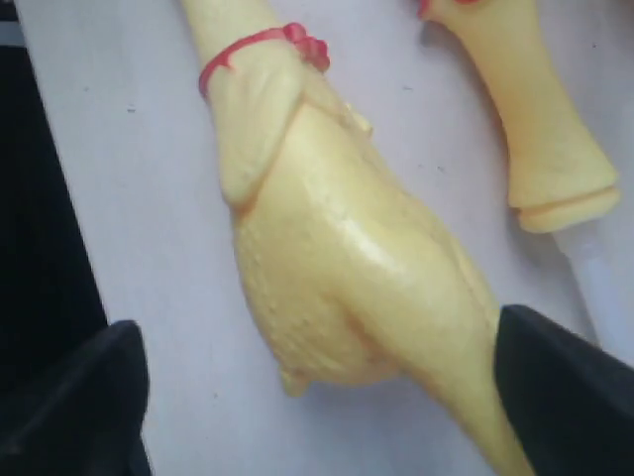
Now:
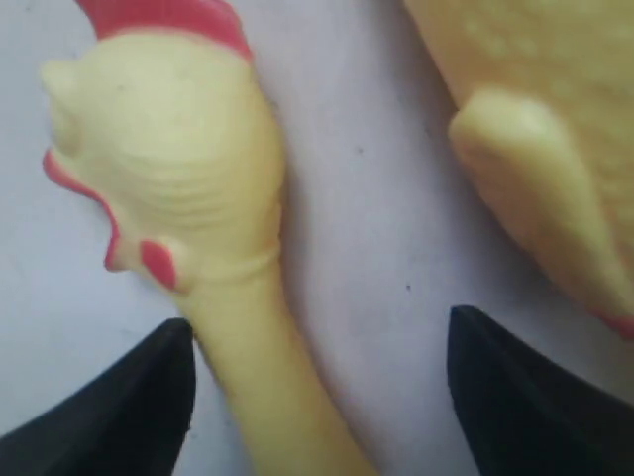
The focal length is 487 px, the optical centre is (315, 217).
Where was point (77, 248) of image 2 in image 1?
[371, 51]
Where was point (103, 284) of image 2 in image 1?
[385, 76]
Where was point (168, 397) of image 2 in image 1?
on the gripper
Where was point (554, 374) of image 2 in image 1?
on the gripper
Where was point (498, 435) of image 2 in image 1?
on the gripper
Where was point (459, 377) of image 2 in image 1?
on the gripper
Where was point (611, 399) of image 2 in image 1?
on the gripper
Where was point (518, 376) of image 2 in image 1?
on the gripper
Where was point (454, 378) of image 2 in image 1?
on the gripper
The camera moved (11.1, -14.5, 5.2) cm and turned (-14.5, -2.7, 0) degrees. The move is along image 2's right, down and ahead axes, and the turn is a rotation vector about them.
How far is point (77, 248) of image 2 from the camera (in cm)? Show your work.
Same point in image 1: (371, 51)
Lens distortion: small
With the camera's turn undone = (371, 51) rotated by (14.5, 2.7, 0) degrees = (404, -105)
Parallax in y = -105 − 248 = -353 px
Pixels from centre = -105 − 217 = -322 px
Depth = (focal length × move down − pixels from centre × move ahead) / parallax = (487 × (-14.5) − (-322) × 5.2) / (-353) = (-7061.5 − (-1674.4)) / (-353) = -5387.1 / (-353) = 15.3 cm
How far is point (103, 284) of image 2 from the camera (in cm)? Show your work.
Same point in image 1: (385, 76)
Lens distortion: small
With the camera's turn undone = (385, 76) rotated by (14.5, 2.7, 0) degrees = (418, -74)
Parallax in y = -74 − 284 = -358 px
Pixels from centre = -74 − 217 = -291 px
Depth = (focal length × move down − pixels from centre × move ahead) / parallax = (487 × (-14.5) − (-291) × 5.2) / (-358) = (-7061.5 − (-1513.2)) / (-358) = -5548.3 / (-358) = 15.5 cm
